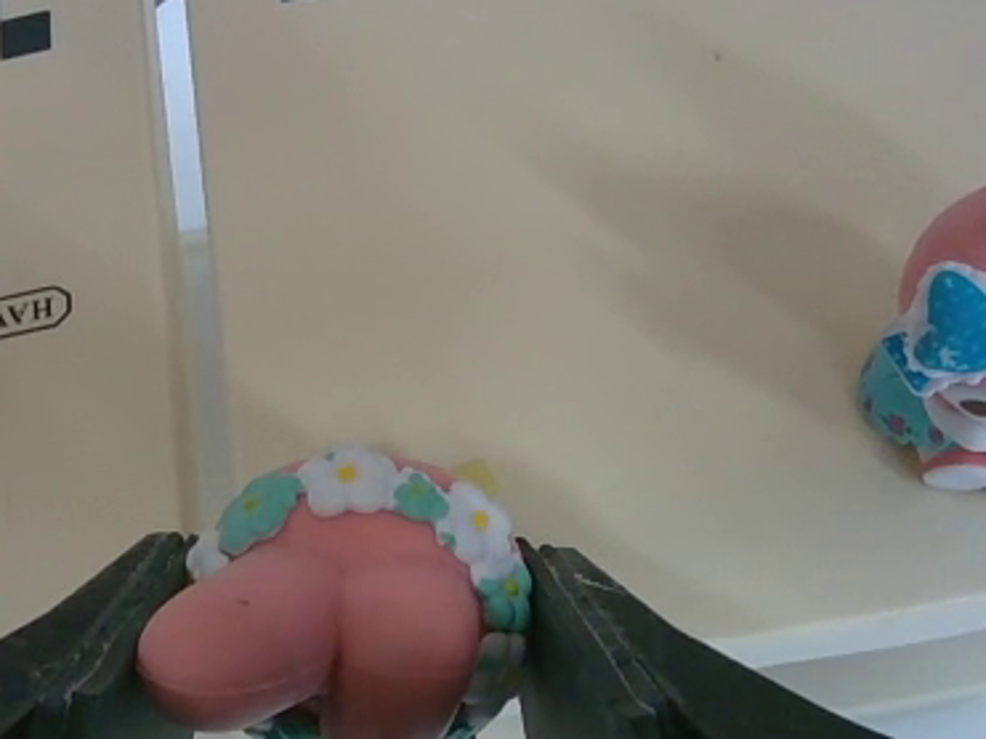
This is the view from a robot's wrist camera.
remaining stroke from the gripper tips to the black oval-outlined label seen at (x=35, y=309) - 6.4 centimetres
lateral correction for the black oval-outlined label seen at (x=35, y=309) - left: 6.3 centimetres
